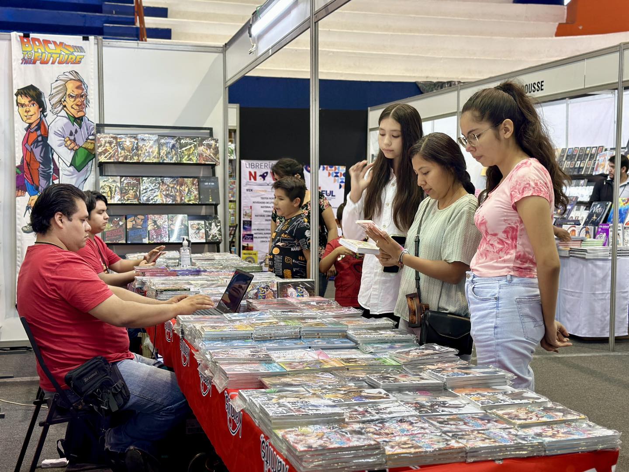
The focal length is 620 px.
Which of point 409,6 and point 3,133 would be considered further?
point 409,6

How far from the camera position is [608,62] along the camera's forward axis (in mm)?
5922

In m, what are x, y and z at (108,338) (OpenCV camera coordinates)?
(-0.91, 0.45, 2.75)

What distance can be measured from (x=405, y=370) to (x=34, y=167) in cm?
508

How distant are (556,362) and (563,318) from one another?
3.42 ft

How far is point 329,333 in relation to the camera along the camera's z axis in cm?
231

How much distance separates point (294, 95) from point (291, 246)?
6607 mm

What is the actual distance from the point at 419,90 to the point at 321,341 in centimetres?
930

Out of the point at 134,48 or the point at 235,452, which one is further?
the point at 134,48

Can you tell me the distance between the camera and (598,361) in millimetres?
5465

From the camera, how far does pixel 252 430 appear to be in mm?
1501

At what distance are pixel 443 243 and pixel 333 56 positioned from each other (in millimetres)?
9940

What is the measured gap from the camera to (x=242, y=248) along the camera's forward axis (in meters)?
8.85

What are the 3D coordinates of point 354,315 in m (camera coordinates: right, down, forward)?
(0.17, 0.34, 2.64)

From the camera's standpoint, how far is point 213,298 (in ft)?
10.2

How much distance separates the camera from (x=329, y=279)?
459cm

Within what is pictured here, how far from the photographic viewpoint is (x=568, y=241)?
617cm

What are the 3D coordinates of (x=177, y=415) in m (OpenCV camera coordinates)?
(-0.60, 0.79, 2.75)

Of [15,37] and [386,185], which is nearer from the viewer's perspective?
[386,185]

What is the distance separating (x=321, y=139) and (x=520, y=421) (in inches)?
341

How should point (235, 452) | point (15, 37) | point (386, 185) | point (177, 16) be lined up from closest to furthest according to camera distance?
point (235, 452)
point (386, 185)
point (15, 37)
point (177, 16)

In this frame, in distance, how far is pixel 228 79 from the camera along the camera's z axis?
618cm

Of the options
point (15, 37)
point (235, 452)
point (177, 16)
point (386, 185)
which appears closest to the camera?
point (235, 452)
